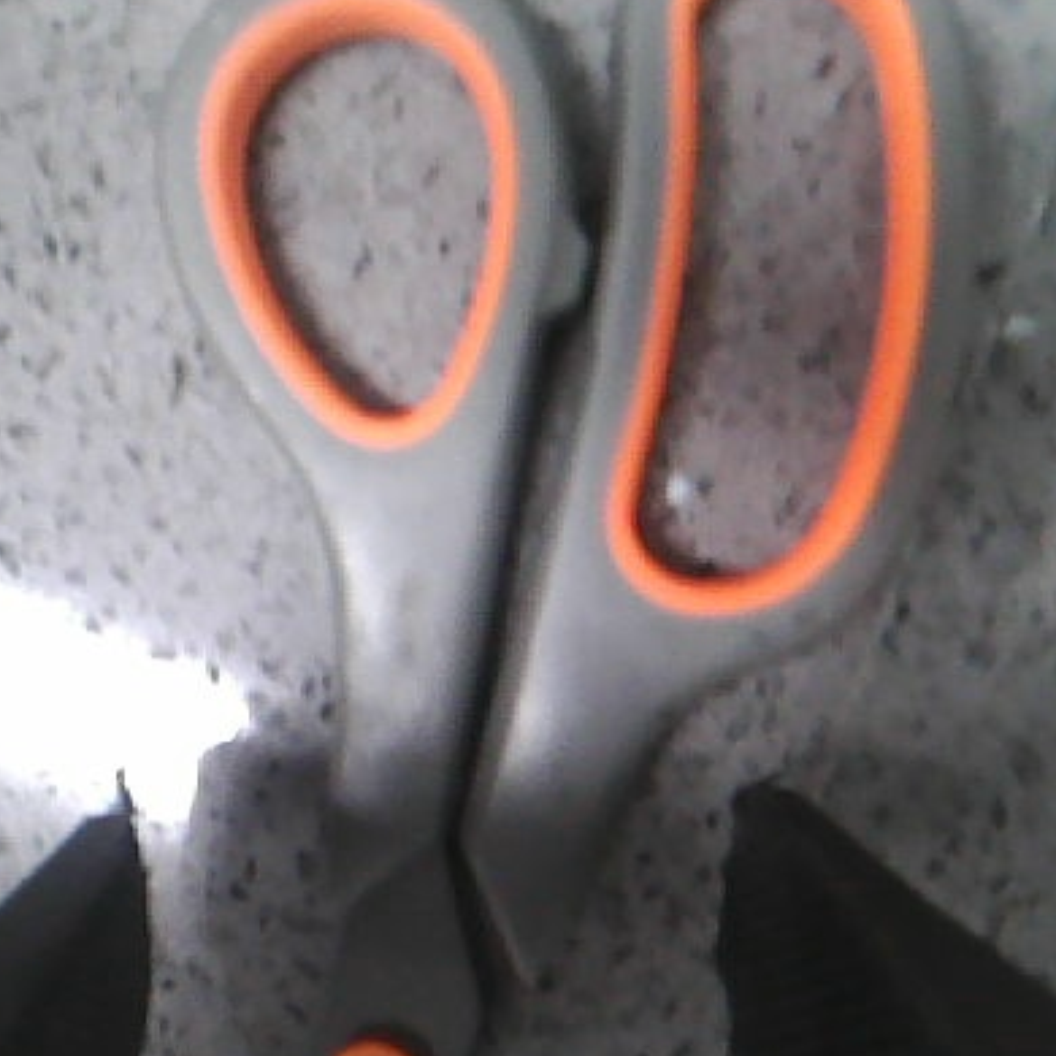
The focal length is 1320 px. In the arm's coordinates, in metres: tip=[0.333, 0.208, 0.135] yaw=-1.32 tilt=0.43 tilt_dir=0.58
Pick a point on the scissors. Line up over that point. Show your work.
Scissors: pixel (502, 729)
Where the gripper would land: (467, 873)
Error right in the image ≈ 0.004 m
Error up in the image ≈ 0.015 m
Image right, in the arm's axes = (cos(yaw), sin(yaw)) = (cos(-1.32), sin(-1.32)) = (0.248, -0.969)
Image up, in the arm's axes = (-sin(yaw), cos(yaw)) = (0.969, 0.248)
Move = error right * image right + error up * image up = 0.004 * (0.248, -0.969) + 0.015 * (0.969, 0.248) = (0.016, 0.000) m
Target = tip + move = (0.333, 0.208) + (0.016, 0.000) = (0.349, 0.208) m
Length of the move = sqrt(0.016^2 + 0.000^2) = 0.016 m
Lined up already (within 0.02 m)? 0.016 < 0.02, so yes
